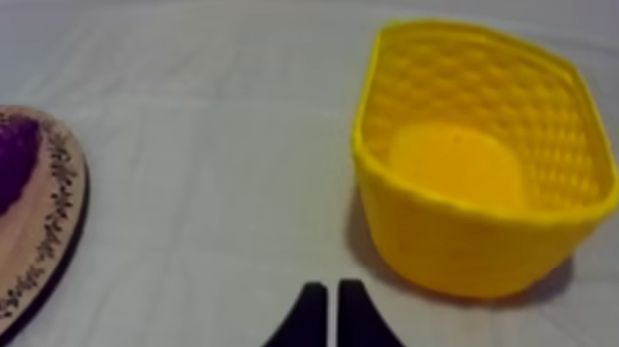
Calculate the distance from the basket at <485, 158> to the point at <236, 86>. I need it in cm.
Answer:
25 cm
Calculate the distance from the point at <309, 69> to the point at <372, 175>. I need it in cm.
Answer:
27 cm
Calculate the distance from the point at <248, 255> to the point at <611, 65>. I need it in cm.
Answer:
56 cm
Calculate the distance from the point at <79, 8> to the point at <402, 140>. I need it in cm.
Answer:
48 cm
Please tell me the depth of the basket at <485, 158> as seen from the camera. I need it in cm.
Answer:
43 cm
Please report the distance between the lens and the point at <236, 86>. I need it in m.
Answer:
0.49 m
